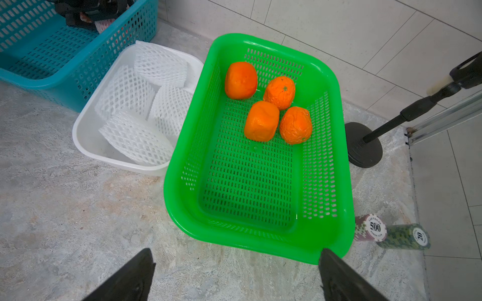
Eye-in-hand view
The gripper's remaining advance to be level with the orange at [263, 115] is 26.6 cm.
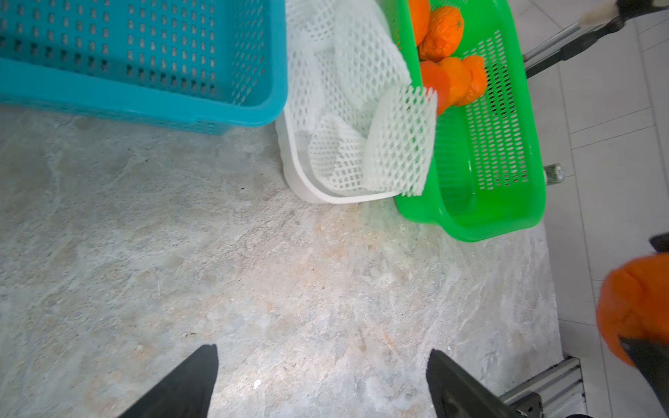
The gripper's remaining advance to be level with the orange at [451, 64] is 35.3 cm.
